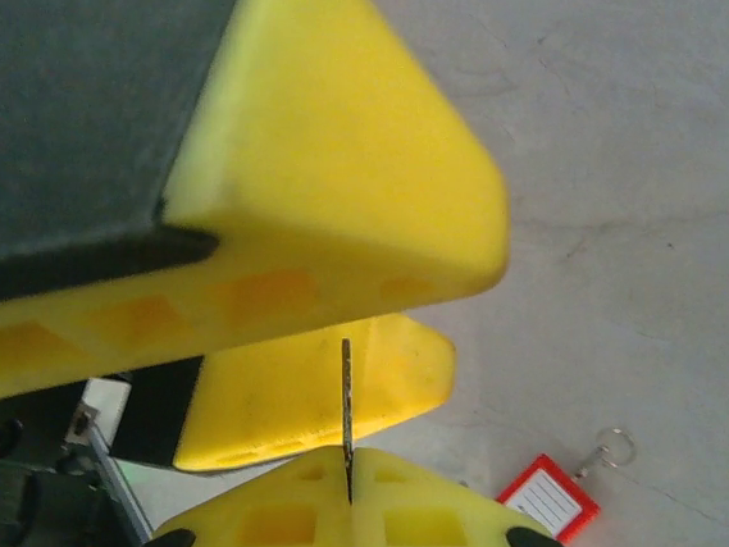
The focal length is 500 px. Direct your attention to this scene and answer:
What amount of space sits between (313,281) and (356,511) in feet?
0.129

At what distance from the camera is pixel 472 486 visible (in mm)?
306

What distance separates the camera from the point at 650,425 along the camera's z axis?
28.3cm

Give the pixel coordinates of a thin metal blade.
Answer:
[346, 406]

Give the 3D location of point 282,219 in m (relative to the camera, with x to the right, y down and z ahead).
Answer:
(-0.006, -0.004, 0.036)

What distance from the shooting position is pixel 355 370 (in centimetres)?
11.1

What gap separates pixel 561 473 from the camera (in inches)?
10.70

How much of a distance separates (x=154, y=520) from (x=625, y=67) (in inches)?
19.99

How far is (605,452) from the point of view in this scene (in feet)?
0.933

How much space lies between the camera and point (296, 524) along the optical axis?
0.071 m

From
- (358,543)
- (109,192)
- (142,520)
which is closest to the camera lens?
(109,192)

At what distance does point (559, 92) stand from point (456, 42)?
0.402 ft

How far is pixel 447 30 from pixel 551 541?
0.506m

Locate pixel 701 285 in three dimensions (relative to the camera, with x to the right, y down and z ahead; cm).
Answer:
(19.8, 0.7, 30.3)

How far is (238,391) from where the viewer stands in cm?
10.9

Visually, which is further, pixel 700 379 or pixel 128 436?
pixel 700 379

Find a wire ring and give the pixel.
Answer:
(610,447)

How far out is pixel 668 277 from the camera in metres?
0.312
